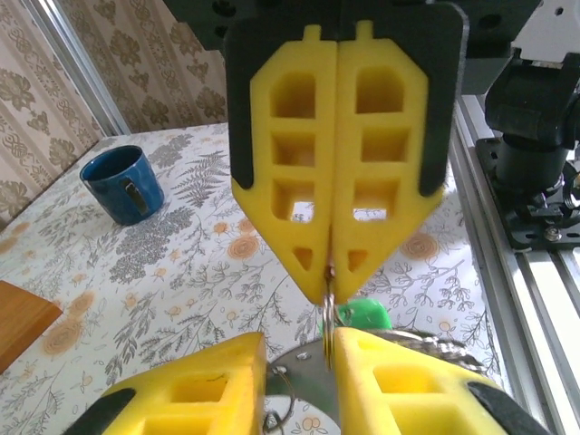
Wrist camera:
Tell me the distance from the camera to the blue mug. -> ~459mm
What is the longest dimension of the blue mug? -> ~116mm
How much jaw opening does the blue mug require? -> ~81mm
